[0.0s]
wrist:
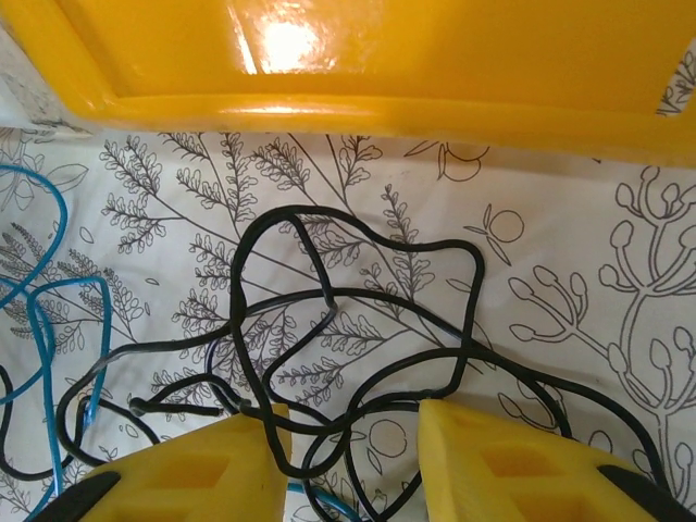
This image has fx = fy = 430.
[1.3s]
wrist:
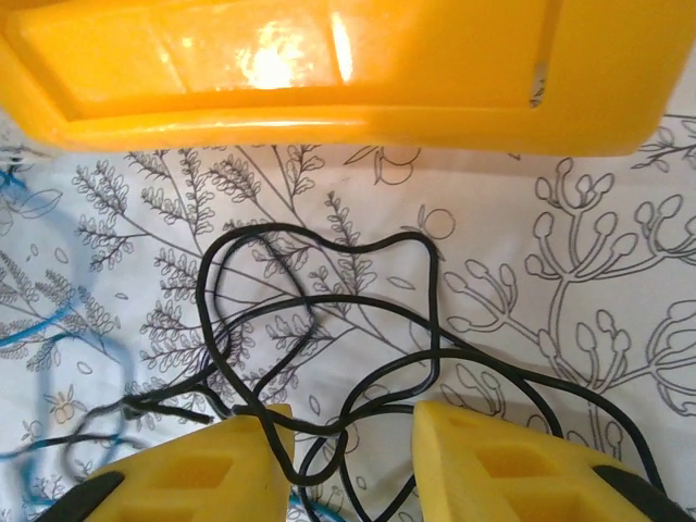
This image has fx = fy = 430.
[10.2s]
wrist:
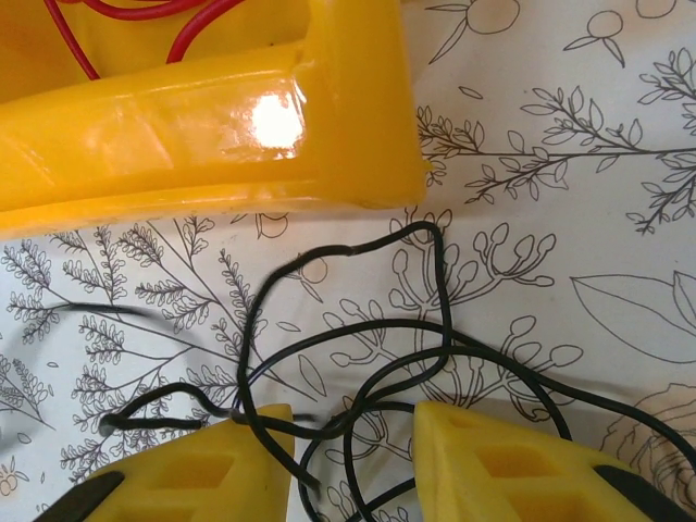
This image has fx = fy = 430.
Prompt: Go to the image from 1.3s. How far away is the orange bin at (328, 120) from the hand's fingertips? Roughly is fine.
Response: 6 centimetres

